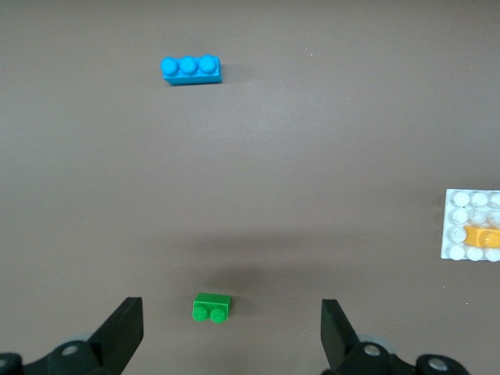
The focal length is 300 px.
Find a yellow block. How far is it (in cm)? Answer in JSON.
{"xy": [480, 237], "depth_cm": 50.2}
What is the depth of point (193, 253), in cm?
56.7
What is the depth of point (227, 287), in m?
0.570
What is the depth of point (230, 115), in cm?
54.4
